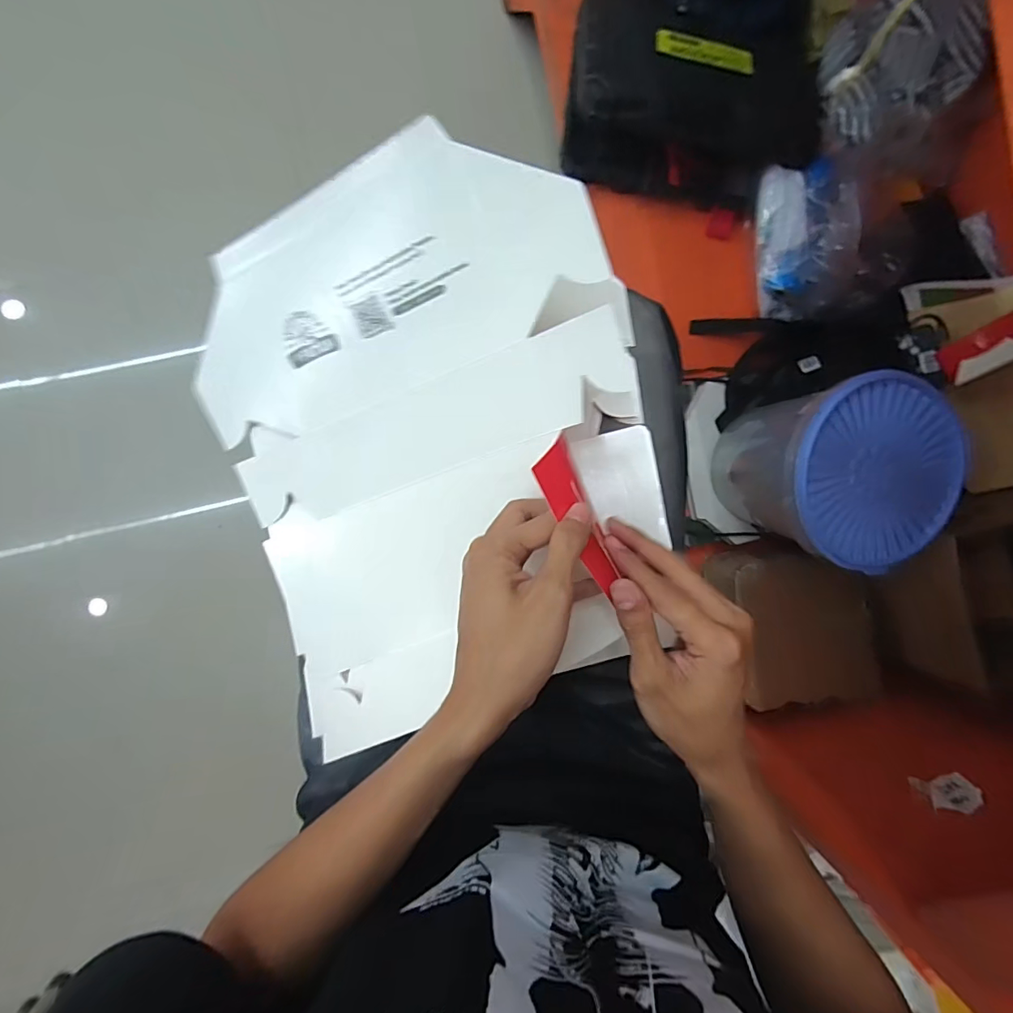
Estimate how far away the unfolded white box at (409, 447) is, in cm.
31.5
